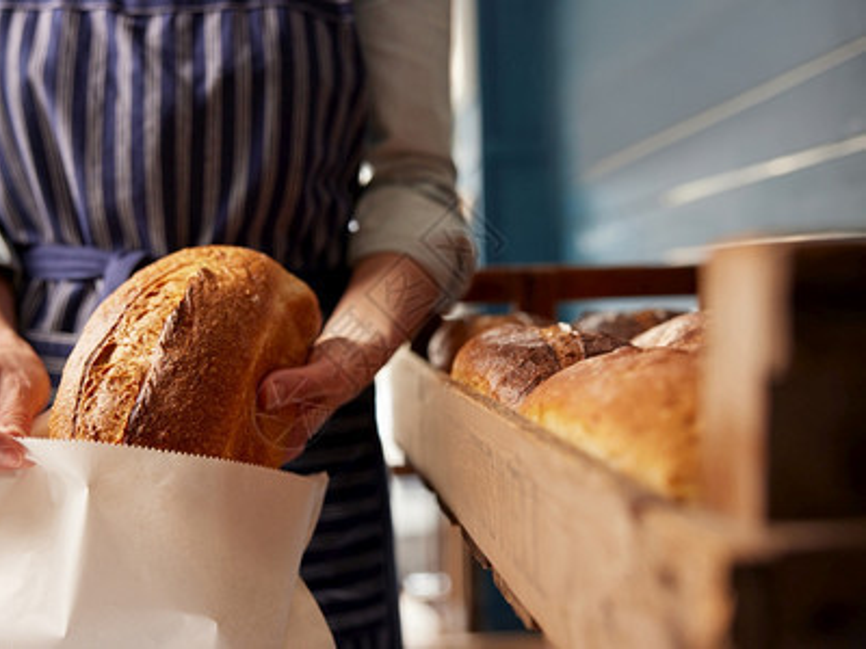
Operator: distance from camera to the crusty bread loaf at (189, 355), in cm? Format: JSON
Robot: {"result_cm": 83.6}
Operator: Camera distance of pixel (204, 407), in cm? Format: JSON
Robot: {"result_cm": 82.5}
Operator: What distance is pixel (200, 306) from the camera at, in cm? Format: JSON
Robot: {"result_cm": 86.0}
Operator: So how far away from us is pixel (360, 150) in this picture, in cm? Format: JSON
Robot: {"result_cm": 122.7}
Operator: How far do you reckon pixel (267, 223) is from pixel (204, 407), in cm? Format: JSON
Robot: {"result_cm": 34.5}
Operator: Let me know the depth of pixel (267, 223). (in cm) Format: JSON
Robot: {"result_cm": 114.1}
